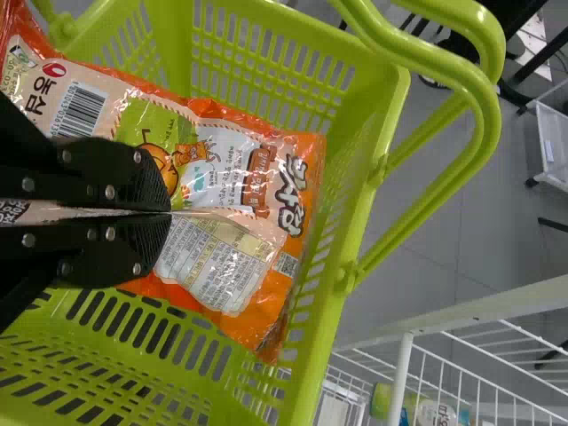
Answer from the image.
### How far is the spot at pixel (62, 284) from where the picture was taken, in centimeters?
Its depth is about 11.2 centimeters.

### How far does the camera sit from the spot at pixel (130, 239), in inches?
Maybe 5.6 inches.

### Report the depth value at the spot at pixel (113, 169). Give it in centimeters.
13.2 centimeters, roughly.

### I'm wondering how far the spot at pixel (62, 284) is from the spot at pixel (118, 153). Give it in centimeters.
Around 5.1 centimeters.

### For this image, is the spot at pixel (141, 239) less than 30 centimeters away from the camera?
Yes.

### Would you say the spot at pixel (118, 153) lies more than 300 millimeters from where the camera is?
No.

